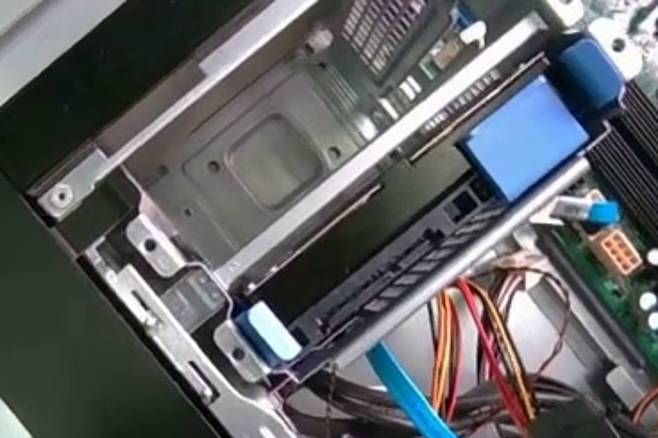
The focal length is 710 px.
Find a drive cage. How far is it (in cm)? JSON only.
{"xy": [261, 170], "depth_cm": 33.6}
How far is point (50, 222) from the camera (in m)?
0.172
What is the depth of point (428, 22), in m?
0.238
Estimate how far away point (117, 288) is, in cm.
17.3
